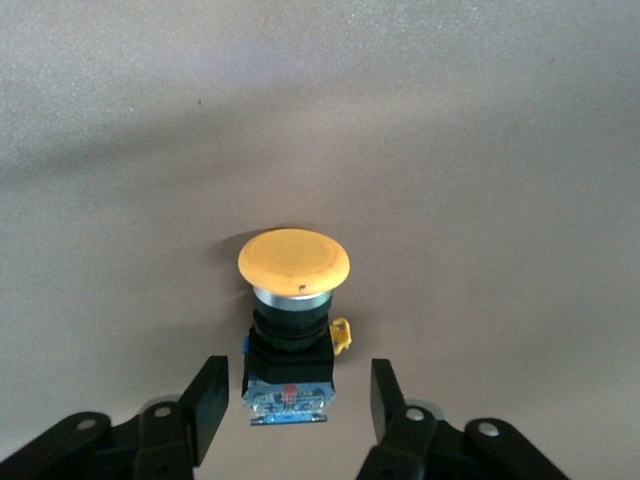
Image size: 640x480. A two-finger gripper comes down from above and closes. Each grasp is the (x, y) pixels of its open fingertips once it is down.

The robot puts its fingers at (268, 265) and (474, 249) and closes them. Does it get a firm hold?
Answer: No

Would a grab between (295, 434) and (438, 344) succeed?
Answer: No

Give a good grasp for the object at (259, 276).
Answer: [[223, 320], [372, 320]]

